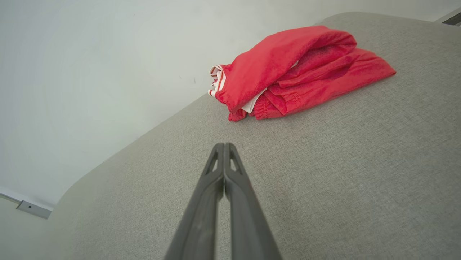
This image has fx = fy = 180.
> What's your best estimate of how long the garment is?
19.8 centimeters
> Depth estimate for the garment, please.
23.7 centimeters
